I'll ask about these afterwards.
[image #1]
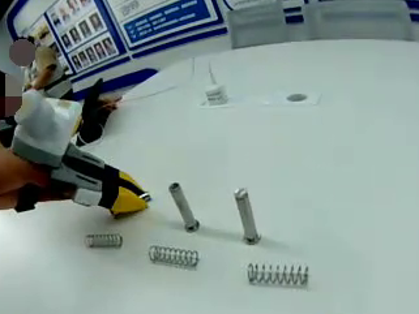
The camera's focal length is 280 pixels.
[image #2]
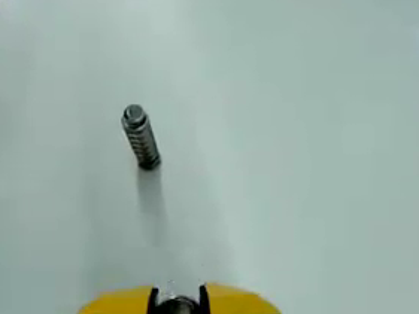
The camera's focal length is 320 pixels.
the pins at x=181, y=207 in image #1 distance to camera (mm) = 272
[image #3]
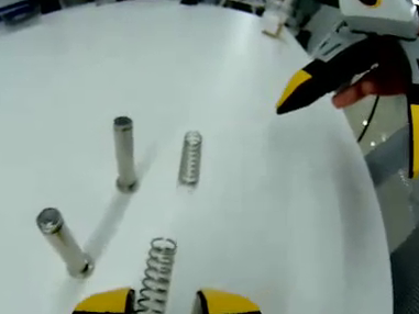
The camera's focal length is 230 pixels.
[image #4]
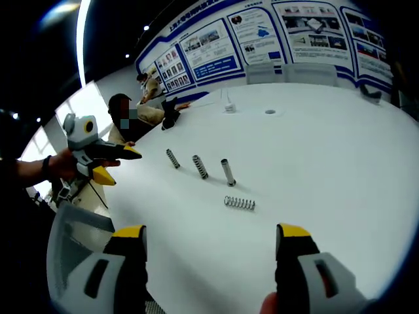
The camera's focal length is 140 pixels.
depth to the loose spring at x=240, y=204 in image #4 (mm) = 219
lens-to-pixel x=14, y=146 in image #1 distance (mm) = 243
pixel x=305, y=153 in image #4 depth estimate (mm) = 249
